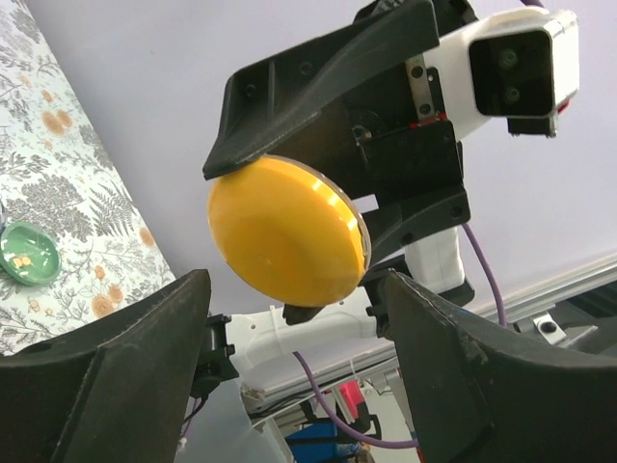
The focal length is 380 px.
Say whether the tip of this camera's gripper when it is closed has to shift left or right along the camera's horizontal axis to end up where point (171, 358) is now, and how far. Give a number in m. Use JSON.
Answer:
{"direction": "left", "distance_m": 0.036}

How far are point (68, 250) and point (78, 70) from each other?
0.402m

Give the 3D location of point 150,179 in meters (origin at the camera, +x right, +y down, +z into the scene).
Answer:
(-0.299, -0.110, 0.750)

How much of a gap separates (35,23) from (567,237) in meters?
1.074

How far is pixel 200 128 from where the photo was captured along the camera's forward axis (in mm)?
731

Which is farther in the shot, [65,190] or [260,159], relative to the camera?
[65,190]

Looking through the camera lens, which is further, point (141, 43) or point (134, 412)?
point (141, 43)

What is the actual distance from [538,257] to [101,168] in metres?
0.855

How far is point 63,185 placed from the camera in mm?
544

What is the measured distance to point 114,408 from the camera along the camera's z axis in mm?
76

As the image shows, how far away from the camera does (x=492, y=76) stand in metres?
0.191

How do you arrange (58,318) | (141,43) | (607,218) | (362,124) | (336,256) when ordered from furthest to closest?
(607,218)
(141,43)
(58,318)
(362,124)
(336,256)

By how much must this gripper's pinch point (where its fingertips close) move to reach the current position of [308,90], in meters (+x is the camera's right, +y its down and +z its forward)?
(0.005, -0.077, 0.005)

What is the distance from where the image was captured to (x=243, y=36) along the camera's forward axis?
2.283 feet

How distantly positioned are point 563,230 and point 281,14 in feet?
2.255

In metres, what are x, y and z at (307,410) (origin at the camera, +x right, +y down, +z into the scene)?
(0.018, 0.521, 1.119)

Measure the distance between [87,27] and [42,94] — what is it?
0.623 ft

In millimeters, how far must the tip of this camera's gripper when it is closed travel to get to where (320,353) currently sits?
711

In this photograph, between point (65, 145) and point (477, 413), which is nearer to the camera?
point (477, 413)

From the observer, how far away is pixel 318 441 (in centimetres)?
194.5

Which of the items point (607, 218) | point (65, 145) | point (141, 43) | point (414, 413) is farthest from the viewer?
point (607, 218)

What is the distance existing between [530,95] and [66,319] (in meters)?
0.504

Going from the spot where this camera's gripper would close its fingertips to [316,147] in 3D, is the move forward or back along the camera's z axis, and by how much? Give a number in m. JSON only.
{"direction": "forward", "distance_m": 0.063}

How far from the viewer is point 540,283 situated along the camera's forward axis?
30.30 inches

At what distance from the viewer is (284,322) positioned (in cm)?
49.1

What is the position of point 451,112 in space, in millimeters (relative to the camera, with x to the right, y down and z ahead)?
(84, -68, 208)

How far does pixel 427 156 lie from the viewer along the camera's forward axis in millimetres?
210
